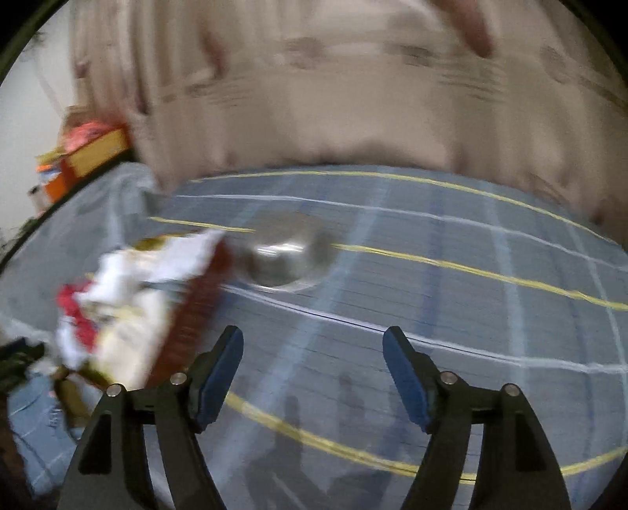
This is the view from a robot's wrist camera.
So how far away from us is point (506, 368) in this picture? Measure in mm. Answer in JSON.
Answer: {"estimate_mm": 147}
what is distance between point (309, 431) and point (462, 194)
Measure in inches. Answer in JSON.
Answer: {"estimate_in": 16.8}
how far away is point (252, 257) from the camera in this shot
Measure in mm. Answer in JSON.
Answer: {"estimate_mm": 274}
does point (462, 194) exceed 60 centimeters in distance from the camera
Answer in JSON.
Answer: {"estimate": false}
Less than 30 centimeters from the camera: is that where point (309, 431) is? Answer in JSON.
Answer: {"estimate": true}
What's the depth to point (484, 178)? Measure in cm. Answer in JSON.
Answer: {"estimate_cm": 37.5}
